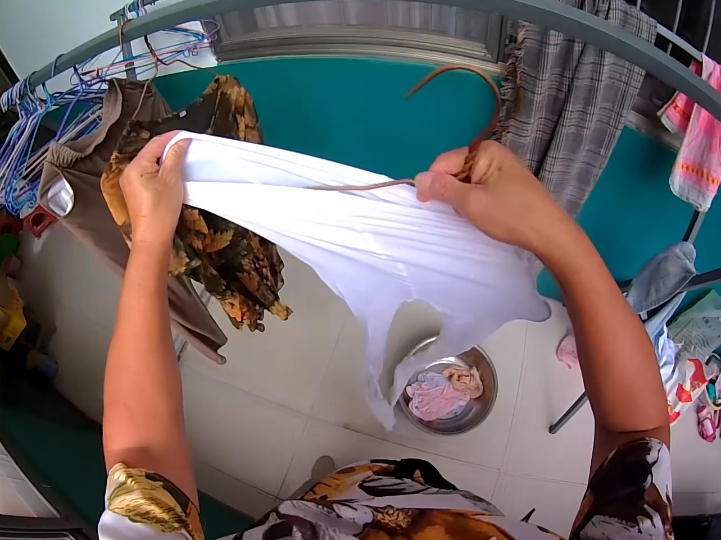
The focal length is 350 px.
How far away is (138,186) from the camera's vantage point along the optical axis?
0.845 ft

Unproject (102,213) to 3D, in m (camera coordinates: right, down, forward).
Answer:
(-0.446, -0.114, 0.480)

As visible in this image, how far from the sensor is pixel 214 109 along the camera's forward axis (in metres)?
0.553

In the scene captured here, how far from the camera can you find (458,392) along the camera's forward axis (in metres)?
1.331

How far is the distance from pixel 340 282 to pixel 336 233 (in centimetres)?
10.2

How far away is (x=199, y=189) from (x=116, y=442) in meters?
0.252

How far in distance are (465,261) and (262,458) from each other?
4.511 feet

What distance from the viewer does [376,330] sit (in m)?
0.489

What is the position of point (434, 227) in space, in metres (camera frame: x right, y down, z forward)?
(0.066, -0.039, 0.304)

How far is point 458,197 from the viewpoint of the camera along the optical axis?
0.228 m

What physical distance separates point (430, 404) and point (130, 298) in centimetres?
125.0

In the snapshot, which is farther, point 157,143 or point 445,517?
point 157,143

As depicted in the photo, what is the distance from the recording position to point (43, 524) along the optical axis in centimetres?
31.3

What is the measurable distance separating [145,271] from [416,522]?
0.990 feet

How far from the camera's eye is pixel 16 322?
123.4 cm

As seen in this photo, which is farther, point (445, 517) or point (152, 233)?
point (152, 233)

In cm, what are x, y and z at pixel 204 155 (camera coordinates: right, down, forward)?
(-14.7, -11.6, 30.0)

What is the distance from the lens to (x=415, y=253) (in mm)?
327

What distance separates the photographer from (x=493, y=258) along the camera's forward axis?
316 mm

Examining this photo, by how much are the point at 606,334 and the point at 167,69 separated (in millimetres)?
1358
